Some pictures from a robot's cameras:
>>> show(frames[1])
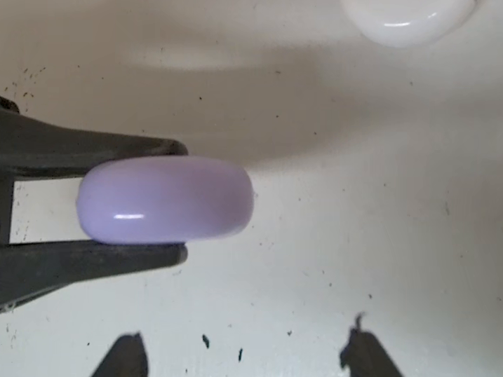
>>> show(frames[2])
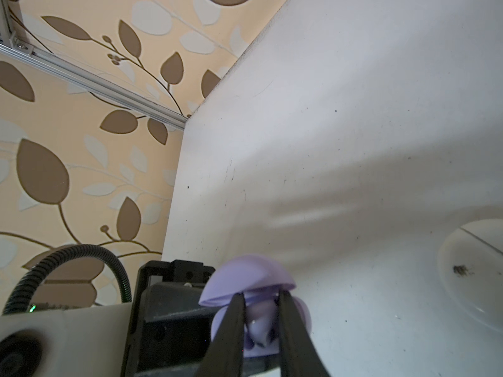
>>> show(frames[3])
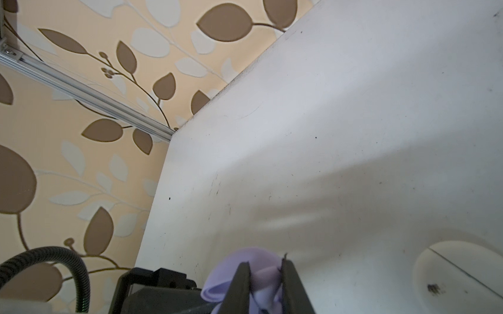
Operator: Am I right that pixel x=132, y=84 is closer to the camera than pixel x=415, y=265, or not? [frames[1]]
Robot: No.
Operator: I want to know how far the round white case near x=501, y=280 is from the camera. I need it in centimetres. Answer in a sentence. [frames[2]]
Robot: I'd say 9 cm.
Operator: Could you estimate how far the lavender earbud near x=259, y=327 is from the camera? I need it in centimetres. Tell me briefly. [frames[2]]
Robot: Roughly 9 cm.
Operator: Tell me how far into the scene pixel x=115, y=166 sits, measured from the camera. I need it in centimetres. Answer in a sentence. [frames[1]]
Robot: It's about 13 cm away.
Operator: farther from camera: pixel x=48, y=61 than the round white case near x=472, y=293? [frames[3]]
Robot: Yes.
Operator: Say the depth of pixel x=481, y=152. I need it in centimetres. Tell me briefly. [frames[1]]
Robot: Looks like 16 cm.
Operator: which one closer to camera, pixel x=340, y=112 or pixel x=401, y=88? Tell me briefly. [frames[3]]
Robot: Pixel x=401, y=88, it seems.
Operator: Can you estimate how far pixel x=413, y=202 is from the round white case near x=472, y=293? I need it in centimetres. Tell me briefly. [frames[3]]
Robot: roughly 6 cm
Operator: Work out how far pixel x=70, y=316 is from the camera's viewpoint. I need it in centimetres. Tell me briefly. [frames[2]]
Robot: Depth: 11 cm.
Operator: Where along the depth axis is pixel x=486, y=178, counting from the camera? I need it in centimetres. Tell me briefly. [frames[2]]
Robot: Approximately 12 cm.
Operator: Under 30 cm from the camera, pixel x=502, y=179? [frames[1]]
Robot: Yes.
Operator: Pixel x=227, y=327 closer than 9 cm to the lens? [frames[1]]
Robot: No.
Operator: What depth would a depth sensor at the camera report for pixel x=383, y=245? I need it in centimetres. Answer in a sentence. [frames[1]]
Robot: I'd say 17 cm.
